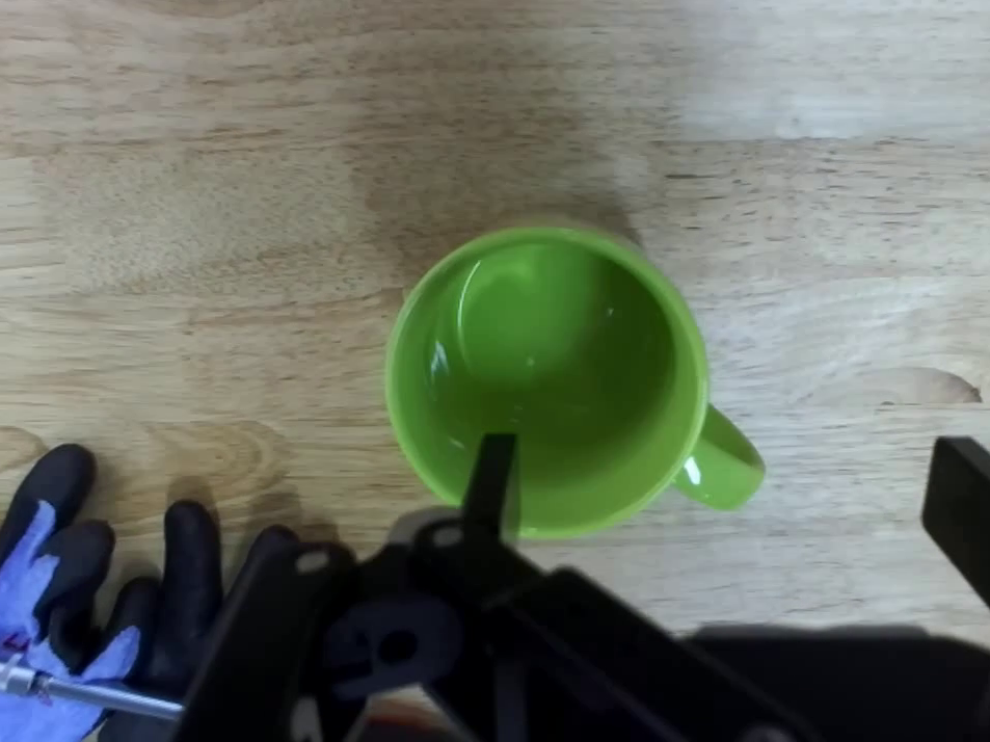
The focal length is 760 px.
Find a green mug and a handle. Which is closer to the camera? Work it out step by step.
Green mug: at (545, 350), depth ≈ 29.2 cm
Handle: at (721, 475), depth ≈ 23.5 cm
Compare the depths: 23.5 < 29.2
Closer to the camera: handle
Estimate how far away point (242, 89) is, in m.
0.268
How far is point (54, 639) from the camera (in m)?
0.285
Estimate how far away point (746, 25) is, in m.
0.265
